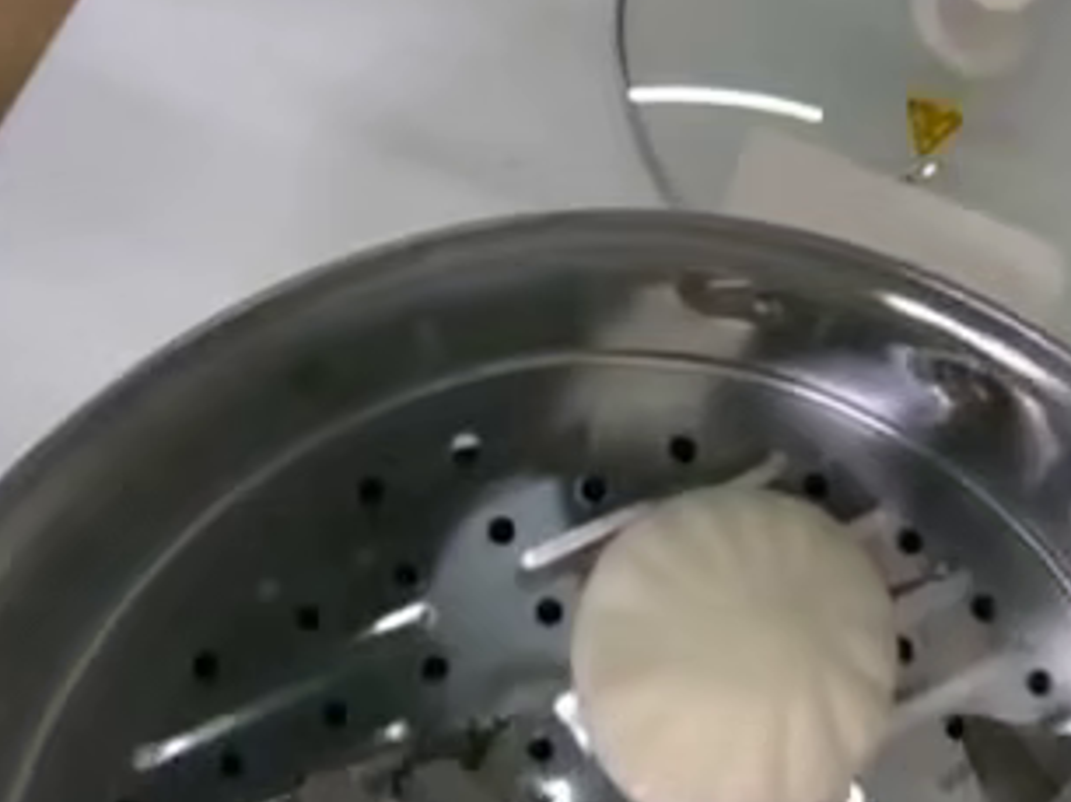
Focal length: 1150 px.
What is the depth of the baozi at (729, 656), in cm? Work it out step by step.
True span ≈ 7.0 cm
Edges: (572, 656), (897, 656)
Apparent span = 897 - 572 = 325 px
Distance from the camera = focal length * true span / apparent span = 1150 * 7.0 / 325 = 24.8 cm
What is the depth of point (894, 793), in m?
0.28
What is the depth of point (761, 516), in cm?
24.9
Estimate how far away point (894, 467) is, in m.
0.29
